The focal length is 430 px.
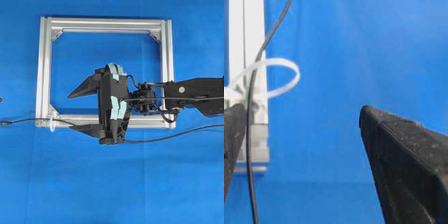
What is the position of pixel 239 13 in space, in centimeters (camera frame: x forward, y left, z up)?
(35.5, 8.0, 8.3)

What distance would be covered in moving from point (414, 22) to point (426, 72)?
0.059 meters

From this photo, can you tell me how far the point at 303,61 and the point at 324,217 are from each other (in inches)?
5.36

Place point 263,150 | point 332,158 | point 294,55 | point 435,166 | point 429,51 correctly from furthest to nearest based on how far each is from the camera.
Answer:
point 429,51 > point 294,55 > point 332,158 > point 263,150 > point 435,166

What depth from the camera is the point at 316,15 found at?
1.329ft

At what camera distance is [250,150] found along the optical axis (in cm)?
29.7

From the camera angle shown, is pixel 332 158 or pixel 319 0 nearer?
pixel 332 158

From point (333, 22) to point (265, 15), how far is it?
0.065 metres

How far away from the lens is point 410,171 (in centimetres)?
10.1

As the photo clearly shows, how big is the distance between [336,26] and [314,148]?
0.128 m

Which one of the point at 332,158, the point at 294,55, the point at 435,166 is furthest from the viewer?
the point at 294,55

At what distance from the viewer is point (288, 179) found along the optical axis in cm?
32.3

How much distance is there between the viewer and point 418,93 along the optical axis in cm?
39.2

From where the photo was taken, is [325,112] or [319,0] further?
[319,0]

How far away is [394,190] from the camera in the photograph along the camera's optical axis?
12.7cm

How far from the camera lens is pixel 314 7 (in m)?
0.409

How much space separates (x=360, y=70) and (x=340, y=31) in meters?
0.044

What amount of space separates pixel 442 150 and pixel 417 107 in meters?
0.289

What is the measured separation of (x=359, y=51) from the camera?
0.398 meters

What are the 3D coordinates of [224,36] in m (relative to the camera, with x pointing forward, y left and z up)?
(0.369, 0.096, 0.066)

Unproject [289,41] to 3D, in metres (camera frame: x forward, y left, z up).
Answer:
(0.383, 0.041, 0.063)

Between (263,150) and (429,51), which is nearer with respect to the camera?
(263,150)

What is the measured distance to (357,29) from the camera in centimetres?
41.0
